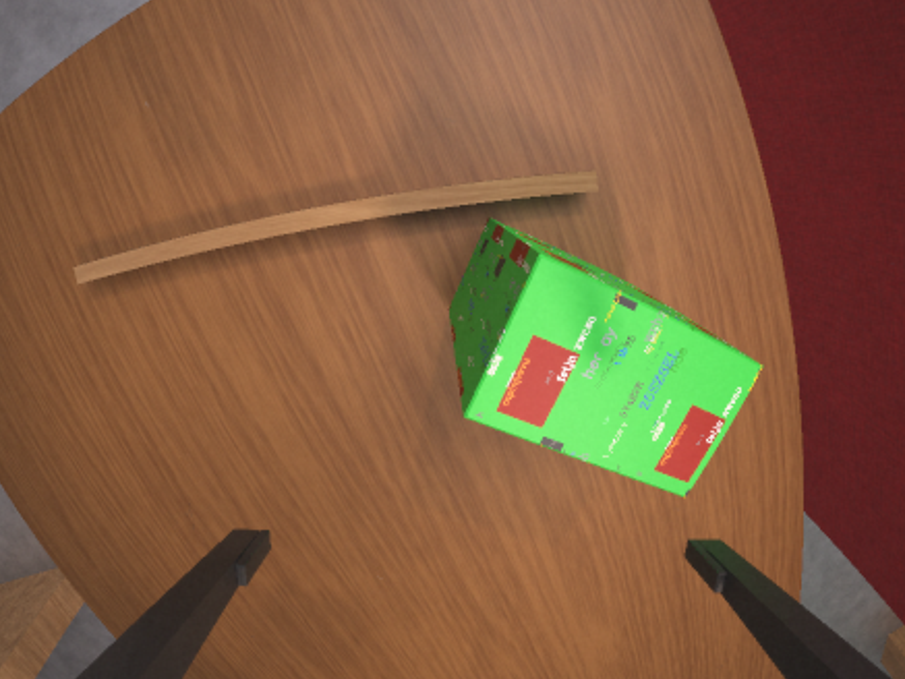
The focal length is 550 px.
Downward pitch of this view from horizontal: 73 degrees
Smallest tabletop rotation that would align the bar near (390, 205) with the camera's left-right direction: 8 degrees
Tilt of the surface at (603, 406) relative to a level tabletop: 0 degrees
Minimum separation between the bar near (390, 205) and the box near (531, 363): 9 mm
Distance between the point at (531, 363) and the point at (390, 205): 131 mm
